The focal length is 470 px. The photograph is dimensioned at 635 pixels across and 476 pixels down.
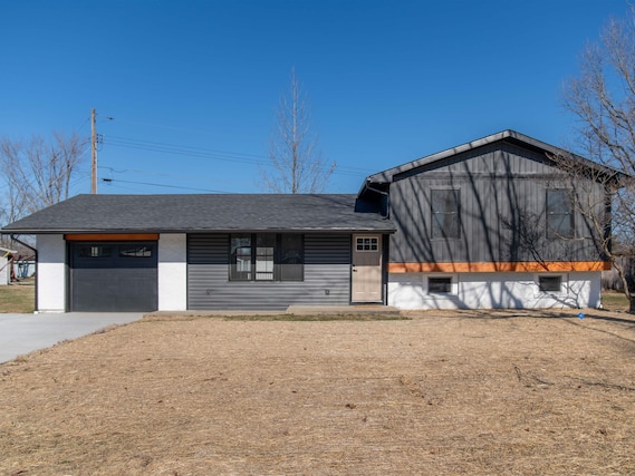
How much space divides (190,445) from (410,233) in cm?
1046

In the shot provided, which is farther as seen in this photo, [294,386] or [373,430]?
[294,386]

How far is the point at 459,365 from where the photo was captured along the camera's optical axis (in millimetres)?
6700

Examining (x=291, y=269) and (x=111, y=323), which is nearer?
(x=111, y=323)

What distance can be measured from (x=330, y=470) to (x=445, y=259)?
10.8 m

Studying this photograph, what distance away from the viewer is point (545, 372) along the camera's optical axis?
6.16 meters

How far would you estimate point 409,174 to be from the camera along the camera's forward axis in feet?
44.7

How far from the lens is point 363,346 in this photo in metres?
8.22

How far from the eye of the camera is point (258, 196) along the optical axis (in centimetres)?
1721

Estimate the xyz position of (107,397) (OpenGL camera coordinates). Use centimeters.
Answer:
(-236, -180, -534)

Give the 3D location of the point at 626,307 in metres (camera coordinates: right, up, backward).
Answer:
(9.52, -2.13, -14.18)

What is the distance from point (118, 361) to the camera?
7.15m

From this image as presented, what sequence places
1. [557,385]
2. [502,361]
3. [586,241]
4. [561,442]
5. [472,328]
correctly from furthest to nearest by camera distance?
[586,241]
[472,328]
[502,361]
[557,385]
[561,442]

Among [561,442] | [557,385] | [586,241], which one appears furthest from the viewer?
[586,241]

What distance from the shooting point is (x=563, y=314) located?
489 inches

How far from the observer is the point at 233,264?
1381cm

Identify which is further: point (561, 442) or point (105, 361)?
point (105, 361)

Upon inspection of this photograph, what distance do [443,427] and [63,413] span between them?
378cm

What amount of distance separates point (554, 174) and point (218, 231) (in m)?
9.79

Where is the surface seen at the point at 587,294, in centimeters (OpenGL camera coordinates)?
(822, -173, -1404)

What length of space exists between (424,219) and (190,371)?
8949 millimetres

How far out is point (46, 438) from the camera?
4.15m

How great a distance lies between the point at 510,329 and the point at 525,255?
433 cm
